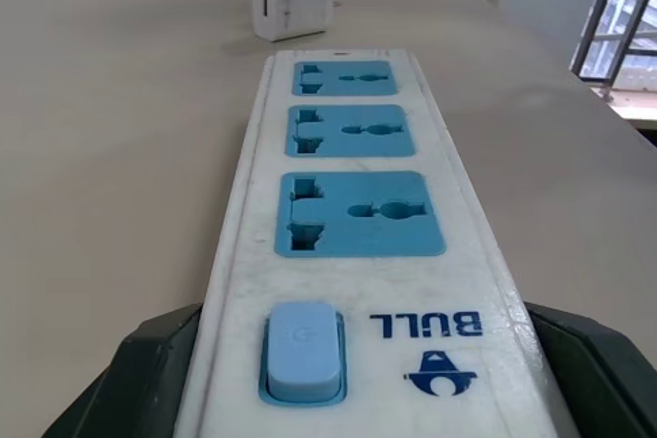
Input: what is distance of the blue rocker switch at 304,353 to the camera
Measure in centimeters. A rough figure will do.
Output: 8 cm
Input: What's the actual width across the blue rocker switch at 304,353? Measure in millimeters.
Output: 11 mm
